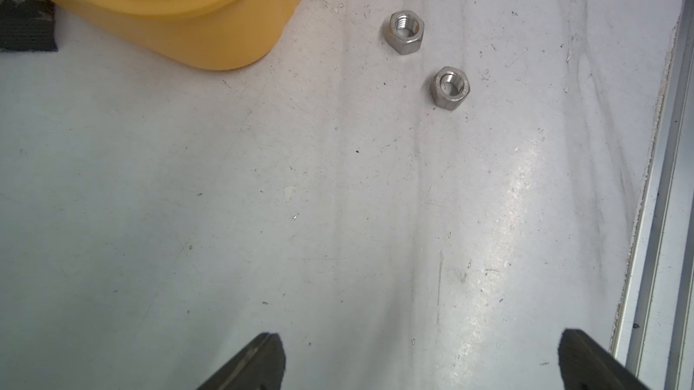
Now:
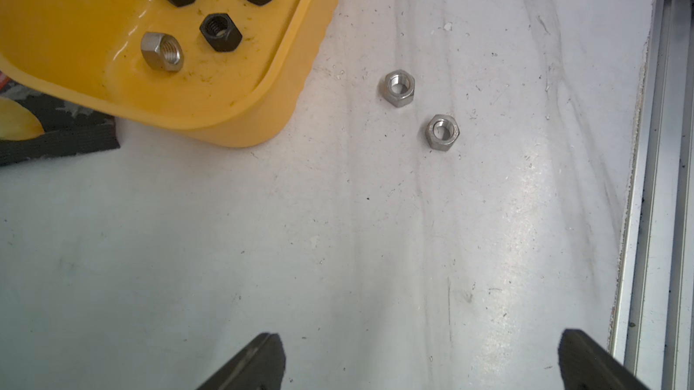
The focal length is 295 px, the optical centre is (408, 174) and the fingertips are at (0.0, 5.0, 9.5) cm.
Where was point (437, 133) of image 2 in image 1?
[444, 87]
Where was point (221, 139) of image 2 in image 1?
[186, 53]
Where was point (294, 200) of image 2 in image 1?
[270, 142]
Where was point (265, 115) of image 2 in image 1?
[241, 28]
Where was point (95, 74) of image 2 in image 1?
out of view
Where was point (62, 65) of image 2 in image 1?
out of view
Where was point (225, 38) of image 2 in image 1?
out of view
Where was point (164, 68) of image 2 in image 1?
out of view
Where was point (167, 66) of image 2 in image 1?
out of view
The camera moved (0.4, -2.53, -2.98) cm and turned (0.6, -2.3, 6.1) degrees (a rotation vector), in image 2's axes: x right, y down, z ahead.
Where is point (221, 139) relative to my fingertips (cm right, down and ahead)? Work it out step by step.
Match in image 1: (186, 53)
Lens distortion: small
With the camera's turn undone = (186, 53) rotated by (-0.6, 2.3, -6.1) degrees = (194, 83)
Disparity in y = 83 - 139 = -56 px
Pixels from centre = 83 - 174 = -91 px
Depth = (focal length × move down - pixels from centre × move ahead) / disparity = (295 × (-2.53) - (-91) × (-2.98)) / (-56) = (-746.35 - 271.18) / (-56) = -1017.53 / (-56) = 18.2 cm
Right of the camera = (x - centre x) × depth / focal length = (221 - 408) × 18.2 / 295 = -11.5 cm
Down from the camera = (y - centre y) × depth / focal length = (139 - 174) × 18.2 / 295 = -2.2 cm
From the fingertips = (right, down, depth) - fingertips = (-11.5, -2.2, 18.2) - (0.0, 5.0, 9.5) = (-11.5, -7.2, 8.7) cm
Would the fingertips close on that exact spot? no
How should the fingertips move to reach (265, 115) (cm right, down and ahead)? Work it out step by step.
Match in image 1: (241, 28)
Lens distortion: small
With the camera's turn undone = (241, 28) rotated by (-0.6, 2.3, -6.1) degrees = (243, 52)
Disparity in y = 52 - 115 = -63 px
Pixels from centre = 52 - 174 = -122 px
Depth = (focal length × move down - pixels from centre × move ahead) / disparity = (295 × (-2.53) - (-122) × (-2.98)) / (-63) = (-746.35 - 363.56) / (-63) = -1109.91 / (-63) = 17.6 cm
Right of the camera ≈ -8.6 cm
Down from the camera ≈ -3.3 cm
From the fingertips = (right, down, depth) - fingertips = (-8.6, -3.3, 17.6) - (0.0, 5.0, 9.5) = (-8.6, -8.3, 8.1) cm
Would the fingertips close on that exact spot? no
